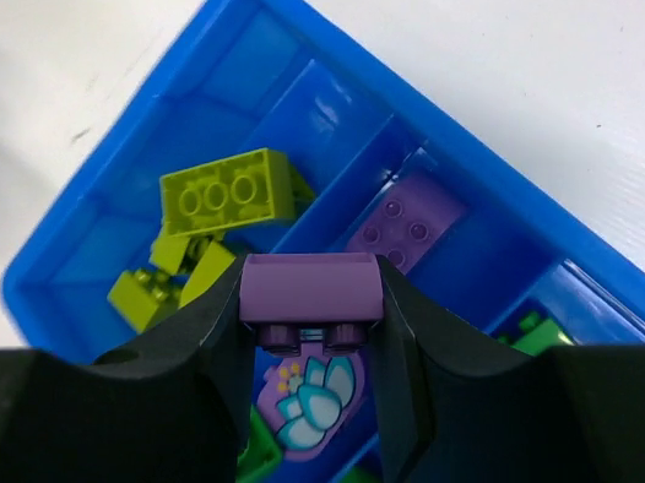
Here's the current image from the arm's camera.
Input: Does the green brick at (237,191) surpass 1 centimetre in width? (yes/no)
Output: Yes.
Input: what depth is the purple lego brick at (415,212) at
Output: Approximately 22.3 centimetres.
Input: Whats the length of the green brick at (237,191)
Output: 6.5 centimetres.
